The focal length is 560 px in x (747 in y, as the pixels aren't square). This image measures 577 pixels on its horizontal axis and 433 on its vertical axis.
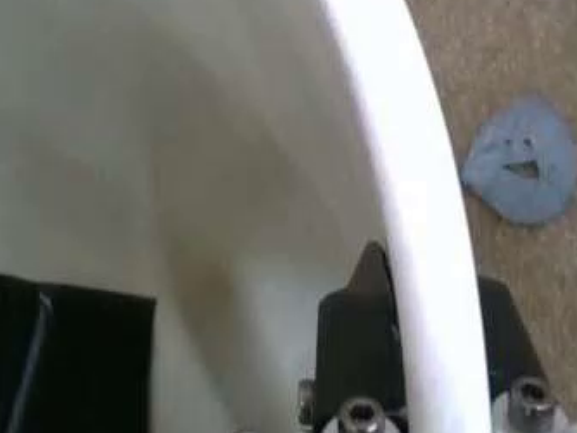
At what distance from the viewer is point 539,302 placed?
11.93 inches

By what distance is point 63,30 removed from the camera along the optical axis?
0.187m

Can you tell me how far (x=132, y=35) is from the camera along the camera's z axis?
181 millimetres

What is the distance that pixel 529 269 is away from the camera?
0.310m

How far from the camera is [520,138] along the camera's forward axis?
1.062ft
